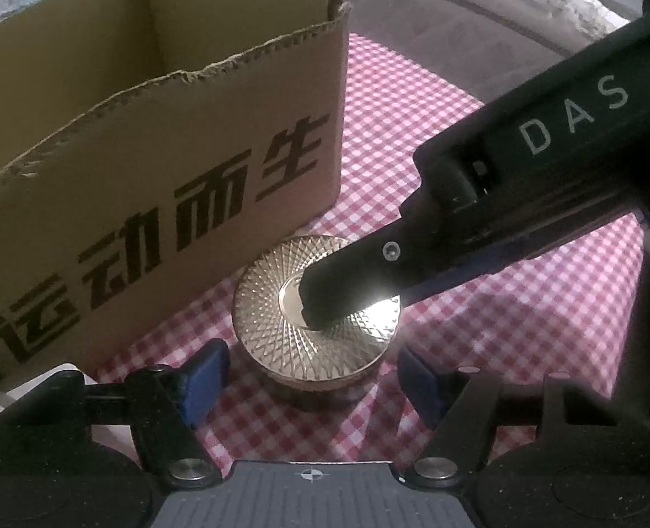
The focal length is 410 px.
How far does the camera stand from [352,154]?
0.240 m

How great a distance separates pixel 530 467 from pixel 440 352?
0.366 ft

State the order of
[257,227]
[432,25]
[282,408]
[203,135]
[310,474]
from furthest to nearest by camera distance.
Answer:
[432,25] → [257,227] → [282,408] → [203,135] → [310,474]

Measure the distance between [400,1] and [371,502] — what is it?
2.082 feet

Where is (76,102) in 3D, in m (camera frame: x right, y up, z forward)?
(-0.187, 0.121, 0.254)

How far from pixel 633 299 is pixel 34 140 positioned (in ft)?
1.331

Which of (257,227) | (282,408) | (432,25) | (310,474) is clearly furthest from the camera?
(432,25)

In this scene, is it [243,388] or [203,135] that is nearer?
[203,135]

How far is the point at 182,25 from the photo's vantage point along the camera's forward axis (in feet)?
0.712

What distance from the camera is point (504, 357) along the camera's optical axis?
0.164 metres

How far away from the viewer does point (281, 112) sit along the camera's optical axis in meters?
0.140

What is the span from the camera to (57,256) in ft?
0.357

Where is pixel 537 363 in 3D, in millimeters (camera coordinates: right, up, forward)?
(93, -44, 161)

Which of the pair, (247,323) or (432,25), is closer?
(247,323)

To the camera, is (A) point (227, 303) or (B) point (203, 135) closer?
(B) point (203, 135)

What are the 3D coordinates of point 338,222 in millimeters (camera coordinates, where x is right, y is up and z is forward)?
(7, 21, 210)

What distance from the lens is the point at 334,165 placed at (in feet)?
0.620

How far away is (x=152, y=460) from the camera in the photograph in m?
0.064

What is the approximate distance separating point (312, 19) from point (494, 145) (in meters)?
0.113

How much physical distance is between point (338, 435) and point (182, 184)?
0.353 ft

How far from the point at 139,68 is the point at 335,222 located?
0.208 m

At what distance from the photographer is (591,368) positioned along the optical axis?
157 millimetres

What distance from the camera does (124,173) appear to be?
0.361 ft
